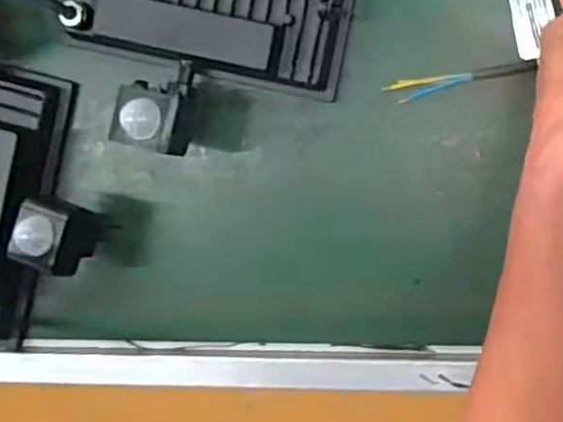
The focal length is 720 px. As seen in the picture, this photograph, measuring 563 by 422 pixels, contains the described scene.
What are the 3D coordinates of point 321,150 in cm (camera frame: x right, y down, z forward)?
(2.8, -4.0, 47.9)

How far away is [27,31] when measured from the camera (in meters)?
0.539

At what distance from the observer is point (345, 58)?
0.461 meters

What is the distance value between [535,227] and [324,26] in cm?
20.5

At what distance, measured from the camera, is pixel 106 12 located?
0.478m

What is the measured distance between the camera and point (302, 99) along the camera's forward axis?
47.2 cm

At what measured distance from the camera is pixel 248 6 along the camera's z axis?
1.519 ft

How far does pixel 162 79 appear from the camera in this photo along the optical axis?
49.1cm

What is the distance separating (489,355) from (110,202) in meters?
0.304

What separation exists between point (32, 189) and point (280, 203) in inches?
6.17

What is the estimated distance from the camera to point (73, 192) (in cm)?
52.9

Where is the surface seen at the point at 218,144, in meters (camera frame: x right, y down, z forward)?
(-0.038, -0.045, 0.502)

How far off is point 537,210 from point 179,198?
268 mm

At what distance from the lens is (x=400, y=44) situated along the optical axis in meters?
0.455

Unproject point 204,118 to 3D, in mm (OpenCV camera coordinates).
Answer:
(-46, -62, 500)

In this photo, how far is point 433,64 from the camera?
0.454m
